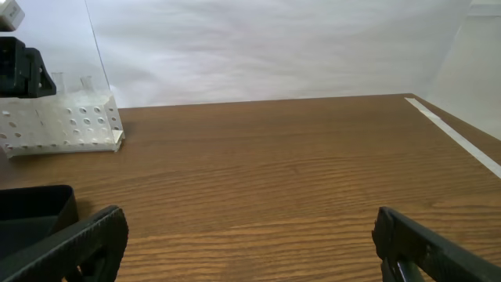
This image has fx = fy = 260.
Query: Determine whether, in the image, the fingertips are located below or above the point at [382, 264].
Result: In the image, the fingertips are above the point at [382, 264].
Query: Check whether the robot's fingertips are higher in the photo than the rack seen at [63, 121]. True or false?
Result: False.
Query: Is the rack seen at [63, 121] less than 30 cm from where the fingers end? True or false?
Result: False.
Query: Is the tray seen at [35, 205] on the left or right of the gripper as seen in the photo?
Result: Relative to the gripper, the tray seen at [35, 205] is on the left.
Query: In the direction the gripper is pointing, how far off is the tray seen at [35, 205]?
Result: Moving straight along its axis, the tool tip reaches the level of the tray seen at [35, 205] after 13.0 cm.
